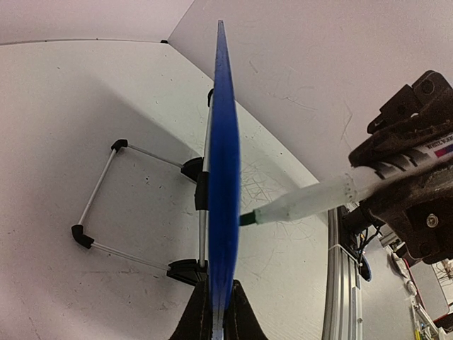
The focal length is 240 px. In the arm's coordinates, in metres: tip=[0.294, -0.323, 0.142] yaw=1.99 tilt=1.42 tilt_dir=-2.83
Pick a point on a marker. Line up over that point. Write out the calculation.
Marker: pixel (304, 202)
Where the gripper would land: (221, 287)
Error right in the picture ≈ -0.012 m (measured parallel to the ground, though from here the point appears right of the landing spot)
Error up in the picture ≈ -0.001 m
Picture right, in the arm's axes = (cos(yaw), sin(yaw)) = (cos(1.99), sin(1.99)) = (-0.407, 0.913)
Picture up, in the arm's axes = (-sin(yaw), cos(yaw)) = (-0.913, -0.407)
Move = error right × picture right + error up × picture up = -0.012 × (-0.407, 0.913) + (-0.001) × (-0.913, -0.407) = (0.006, -0.011) m
Target = tip + move = (0.294, -0.323) + (0.006, -0.011) = (0.300, -0.334) m
Distance to move = √(0.006² + (-0.011)²) = 0.013 m
Lined up to begin with (within 0.02 m)? 0.013 < 0.02, so yes
